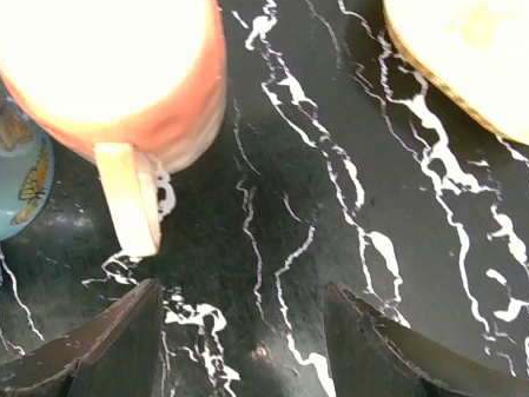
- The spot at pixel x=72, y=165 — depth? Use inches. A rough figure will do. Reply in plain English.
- 9 inches from the camera.
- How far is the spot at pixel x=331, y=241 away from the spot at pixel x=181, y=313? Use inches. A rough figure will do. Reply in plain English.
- About 4 inches.
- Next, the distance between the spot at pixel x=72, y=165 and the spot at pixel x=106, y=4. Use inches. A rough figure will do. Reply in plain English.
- About 4 inches apart.
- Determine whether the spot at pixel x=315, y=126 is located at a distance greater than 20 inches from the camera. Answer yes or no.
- No.
